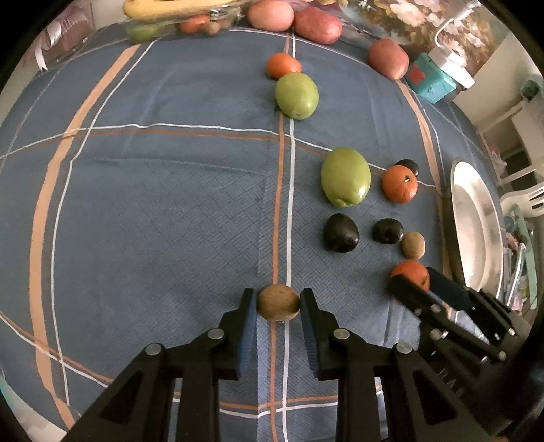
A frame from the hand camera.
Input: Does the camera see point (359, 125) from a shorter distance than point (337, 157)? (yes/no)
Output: no
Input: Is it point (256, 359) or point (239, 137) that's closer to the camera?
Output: point (256, 359)
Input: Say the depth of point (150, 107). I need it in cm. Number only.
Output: 14.0
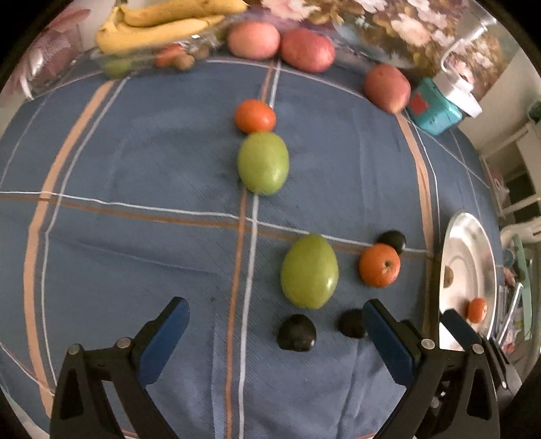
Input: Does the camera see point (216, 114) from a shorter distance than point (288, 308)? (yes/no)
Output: no
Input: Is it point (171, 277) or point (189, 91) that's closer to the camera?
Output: point (171, 277)
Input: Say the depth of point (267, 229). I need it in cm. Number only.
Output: 15.9
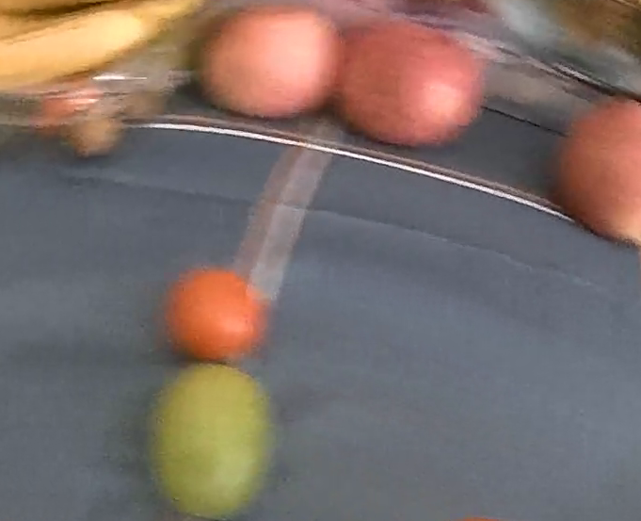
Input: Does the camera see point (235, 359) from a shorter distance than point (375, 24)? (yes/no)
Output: yes
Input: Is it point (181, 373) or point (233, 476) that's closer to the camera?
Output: point (233, 476)
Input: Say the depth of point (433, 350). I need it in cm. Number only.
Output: 24.0
